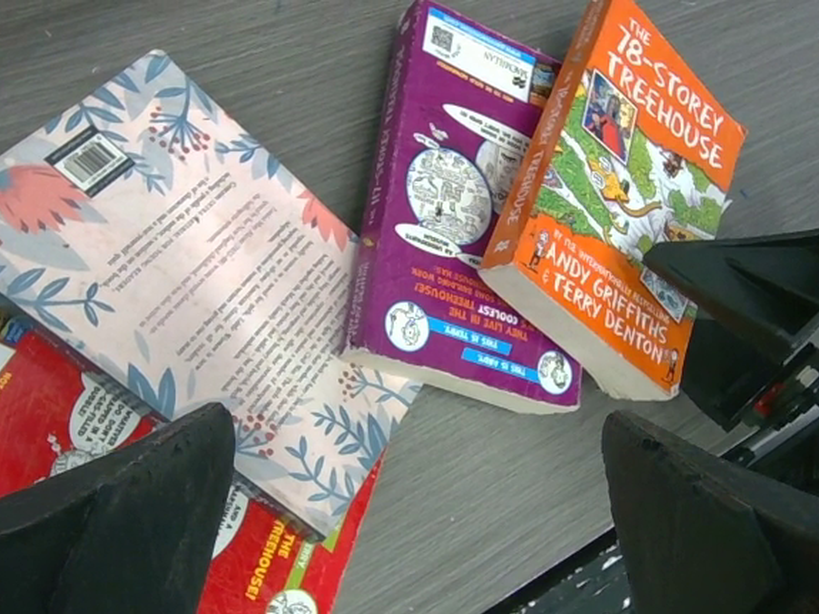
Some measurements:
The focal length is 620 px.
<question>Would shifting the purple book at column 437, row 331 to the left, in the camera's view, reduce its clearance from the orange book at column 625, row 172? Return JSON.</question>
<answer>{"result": "no"}</answer>
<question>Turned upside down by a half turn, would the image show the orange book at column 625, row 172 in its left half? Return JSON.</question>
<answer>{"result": "yes"}</answer>
